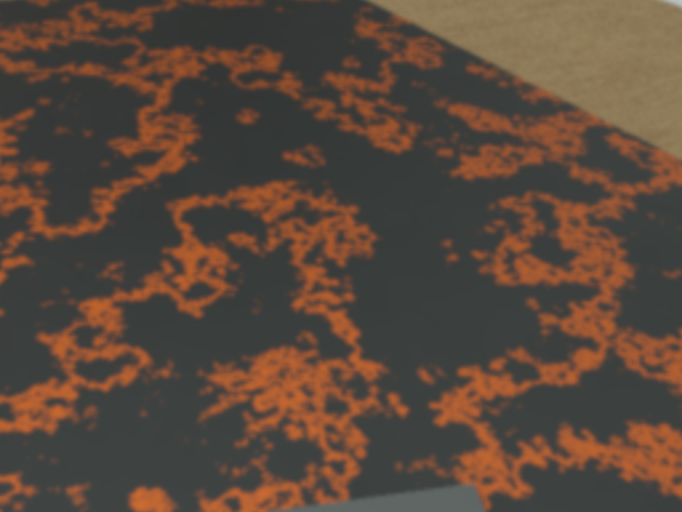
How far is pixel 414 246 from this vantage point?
0.546 m

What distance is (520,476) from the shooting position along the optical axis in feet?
1.246

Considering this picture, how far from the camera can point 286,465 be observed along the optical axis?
37.5 cm

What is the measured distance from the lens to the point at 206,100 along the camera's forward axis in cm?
72.3

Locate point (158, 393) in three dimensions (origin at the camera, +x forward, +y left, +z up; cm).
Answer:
(40.9, 10.1, -7.6)

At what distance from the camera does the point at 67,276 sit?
1.601 ft

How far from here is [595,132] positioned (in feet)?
2.415

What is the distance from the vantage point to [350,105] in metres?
0.740

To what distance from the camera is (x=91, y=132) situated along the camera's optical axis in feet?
2.140

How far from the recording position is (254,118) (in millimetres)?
699
